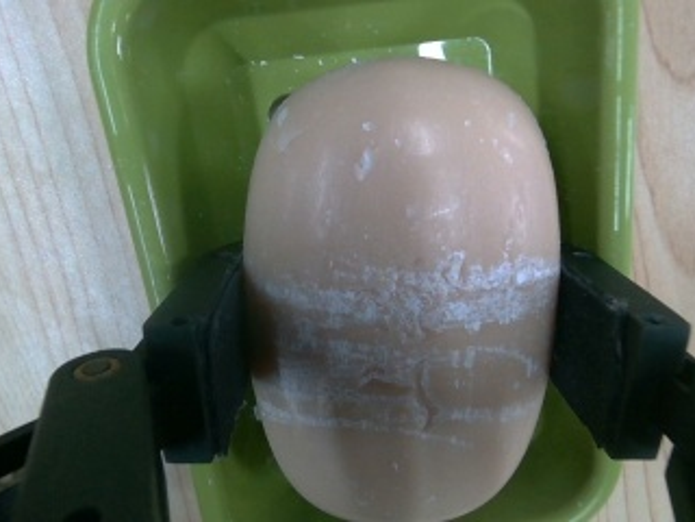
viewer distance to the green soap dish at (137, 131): 3.1 inches
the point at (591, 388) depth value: 3.0 inches
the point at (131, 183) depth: 3.2 inches
